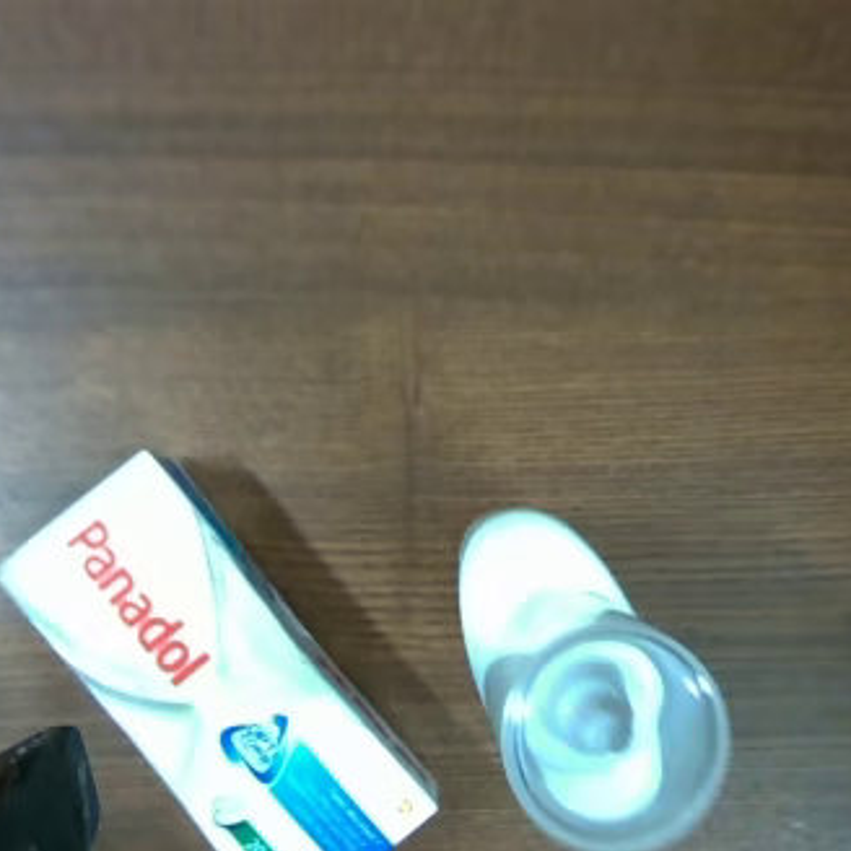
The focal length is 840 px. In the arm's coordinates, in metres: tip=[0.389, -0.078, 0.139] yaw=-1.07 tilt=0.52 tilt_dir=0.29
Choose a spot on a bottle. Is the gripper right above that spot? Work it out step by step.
Bottle: at (590, 714)
Spot straight below the gripper: (506, 746)
Gap right in the picture: about 0.010 m
Gap up in the picture: about 0.005 m
Picture right, in the arm's axes = (cos(yaw), sin(yaw)) = (cos(-1.07), sin(-1.07)) = (0.480, -0.877)
Picture up, in the arm's axes = (-sin(yaw), cos(yaw)) = (0.877, 0.480)
Move = gap right * picture right + gap up * picture up = 0.010 * (0.480, -0.877) + 0.005 * (0.877, 0.480) = (0.009, -0.006) m
Target = tip + move = (0.389, -0.078) + (0.009, -0.006) = (0.398, -0.084) m
Length of the move = sqrt(0.009^2 + (-0.006)^2) = 0.011 m
Lined up (within 0.02 m)? 0.011 < 0.02, so yes
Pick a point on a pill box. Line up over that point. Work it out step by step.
Pill box: at (203, 688)
Spot straight below the gripper: (506, 746)
Gap right in the picture: about -0.064 m
Gap up in the picture: about -0.012 m, ignoring height (the point only appears above the landing spot because of the viewpoint)
Picture right, in the arm's axes = (cos(yaw), sin(yaw)) = (cos(-1.07), sin(-1.07)) = (0.480, -0.877)
Picture up, in the arm's axes = (-sin(yaw), cos(yaw)) = (0.877, 0.480)
Move = gap right * picture right + gap up * picture up = -0.064 * (0.480, -0.877) + (-0.012) * (0.877, 0.480) = (-0.041, 0.050) m
Target = tip + move = (0.389, -0.078) + (-0.041, 0.050) = (0.348, -0.028) m
Length of the move = sqrt((-0.041)^2 + 0.050^2) = 0.065 m
Lined up before moving (within 0.02 m)? 0.065 >= 0.02, so no
